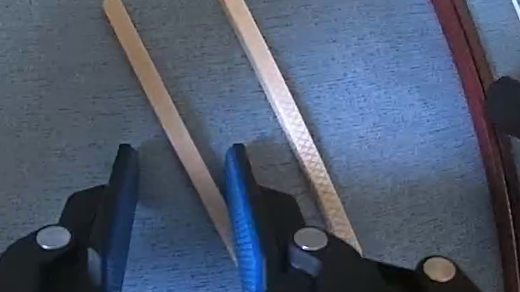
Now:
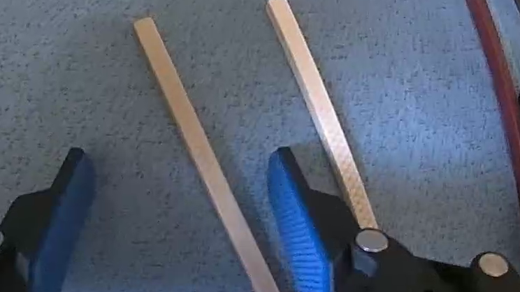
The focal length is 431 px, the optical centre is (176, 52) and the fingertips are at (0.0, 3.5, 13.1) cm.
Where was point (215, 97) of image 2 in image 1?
[166, 69]
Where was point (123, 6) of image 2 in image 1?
out of view
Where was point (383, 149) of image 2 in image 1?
[334, 110]
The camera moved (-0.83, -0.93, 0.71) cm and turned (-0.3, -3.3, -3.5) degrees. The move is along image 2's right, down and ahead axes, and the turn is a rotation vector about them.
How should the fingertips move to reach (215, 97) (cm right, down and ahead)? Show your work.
Same point in image 1: (166, 69)
Lens distortion: small
With the camera's turn undone = (166, 69) rotated by (0.3, 3.3, 3.5) degrees = (190, 67)
Disparity in y = 67 - 97 = -30 px
Pixels from centre = 67 - 52 = 15 px
Depth = (focal length * move down - pixels from centre * move ahead) / disparity = (431 * (-0.93) - 15 * 0.71) / (-30) = (-400.83 - 10.65) / (-30) = -411.48 / (-30) = 13.7 cm
Right of the camera = (x - centre x) * depth / focal length = (215 - 176) * 13.7 / 431 = 1.2 cm
Down from the camera = (y - centre y) * depth / focal length = (97 - 52) * 13.7 / 431 = 1.4 cm
Offset = (right, down, depth) - fingertips = (1.2, 1.4, 13.7) - (0.0, 3.5, 13.1) = (1.2, -2.1, 0.6) cm
If I closed now, would that point be between the fingertips? maybe
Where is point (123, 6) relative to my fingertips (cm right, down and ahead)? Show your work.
Same point in image 1: out of view, so can't triangulate
Depth by eye ~ 14.5 cm
Right of the camera = (x - centre x) * depth / focal length = (123 - 176) * 14.5 / 431 = -1.8 cm
Down from the camera = (y - centre y) * depth / focal length = (6 - 52) * 14.5 / 431 = -1.5 cm
Offset = (right, down, depth) - fingertips = (-1.8, -1.5, 14.5) - (0.0, 3.5, 13.1) = (-1.8, -5.0, 1.4) cm
If I closed now, would that point be between the fingertips? no
